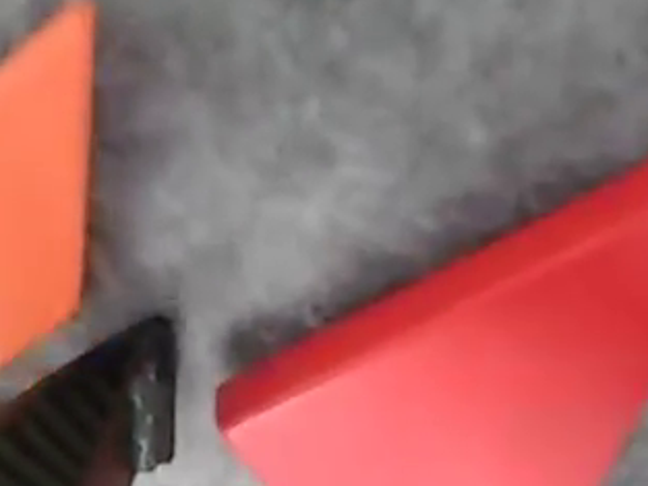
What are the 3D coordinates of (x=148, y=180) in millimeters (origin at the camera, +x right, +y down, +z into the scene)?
(-19, -7, 102)

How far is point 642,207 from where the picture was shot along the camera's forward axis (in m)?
0.10

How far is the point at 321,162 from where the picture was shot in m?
0.10

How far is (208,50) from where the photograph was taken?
9.4 centimetres

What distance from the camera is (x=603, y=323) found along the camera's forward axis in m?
0.11

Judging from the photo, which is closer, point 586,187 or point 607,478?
point 586,187

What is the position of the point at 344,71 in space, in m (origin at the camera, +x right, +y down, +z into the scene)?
(0.002, -0.018, 0.096)

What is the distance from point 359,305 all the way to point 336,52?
0.106 feet

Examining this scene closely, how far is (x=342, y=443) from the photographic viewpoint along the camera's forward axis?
113mm

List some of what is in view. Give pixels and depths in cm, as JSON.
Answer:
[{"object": "red triangle", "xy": [531, 389], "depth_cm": 11.0}]

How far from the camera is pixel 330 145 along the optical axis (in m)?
0.10

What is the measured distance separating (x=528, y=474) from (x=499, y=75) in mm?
49

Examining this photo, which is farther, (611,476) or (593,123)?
(611,476)

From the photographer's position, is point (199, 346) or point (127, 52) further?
point (199, 346)

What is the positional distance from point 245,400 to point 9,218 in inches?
1.42

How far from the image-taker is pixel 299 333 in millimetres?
115

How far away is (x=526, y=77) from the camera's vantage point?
0.10 metres
